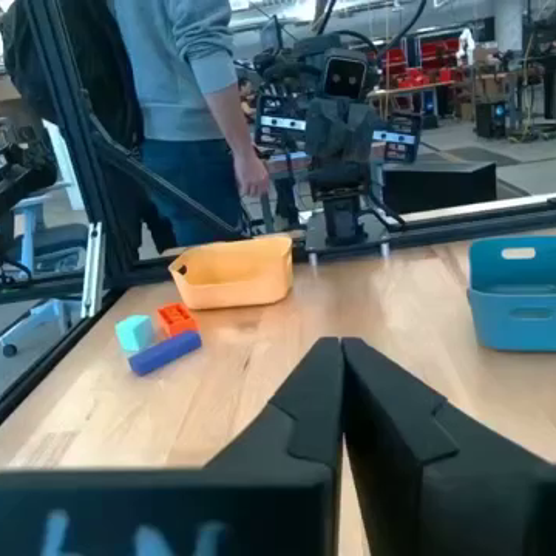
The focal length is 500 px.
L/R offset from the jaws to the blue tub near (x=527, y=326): 0.182 metres to the right
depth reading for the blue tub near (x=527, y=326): 0.418 metres
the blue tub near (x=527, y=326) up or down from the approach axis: Down
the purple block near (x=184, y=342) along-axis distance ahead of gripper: 0.379 metres
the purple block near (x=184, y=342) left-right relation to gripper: Left
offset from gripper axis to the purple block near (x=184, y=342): 0.133 metres to the left, 0.200 metres down
